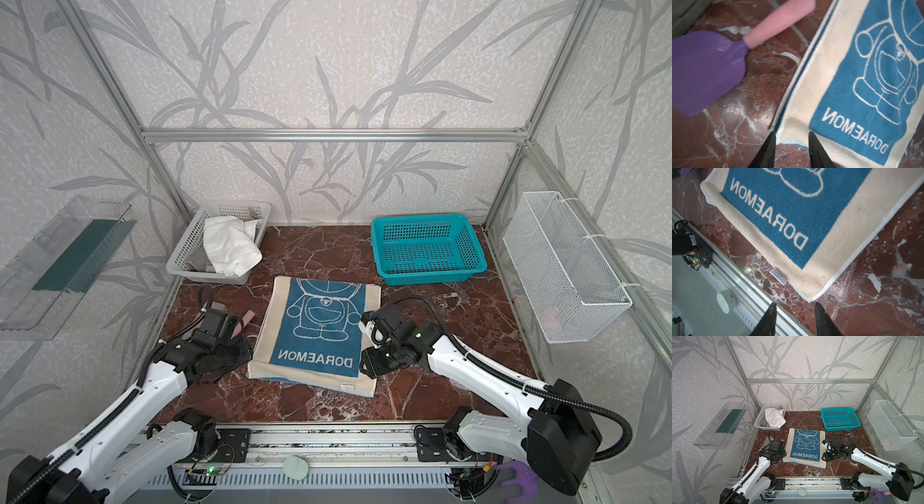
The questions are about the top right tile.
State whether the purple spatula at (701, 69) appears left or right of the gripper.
Left.

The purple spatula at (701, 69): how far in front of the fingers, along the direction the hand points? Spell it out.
Forty-four millimetres.

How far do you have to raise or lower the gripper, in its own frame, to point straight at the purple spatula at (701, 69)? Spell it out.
Fifty-two millimetres up.

